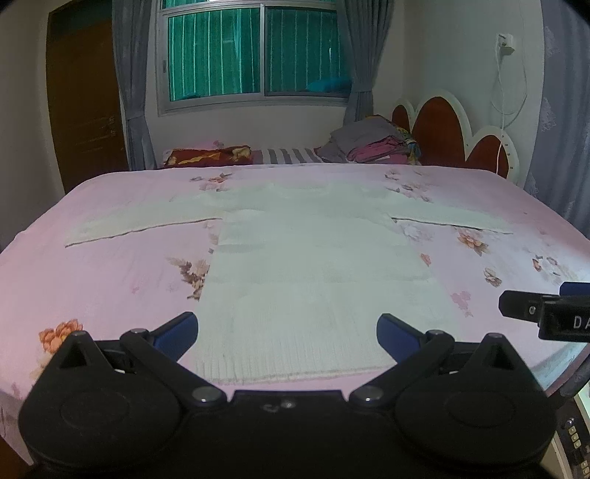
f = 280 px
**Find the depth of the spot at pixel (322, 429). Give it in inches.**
1.9 in

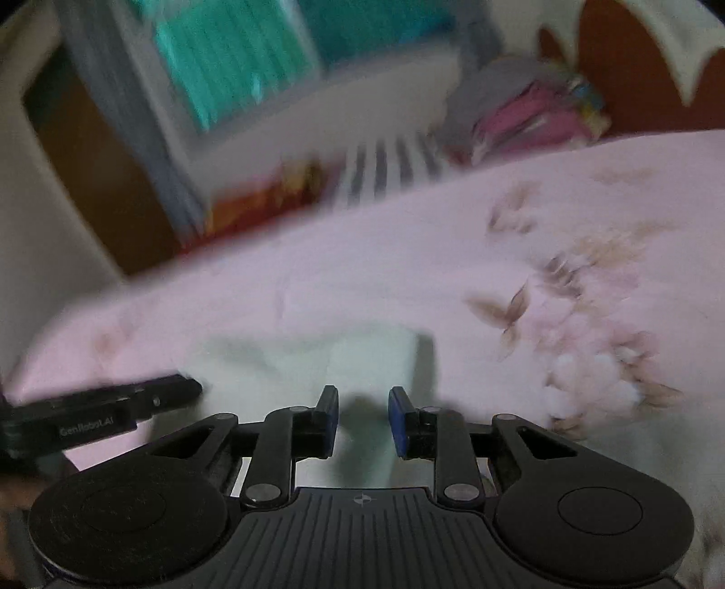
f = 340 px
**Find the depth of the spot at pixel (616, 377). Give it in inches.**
6.0 in

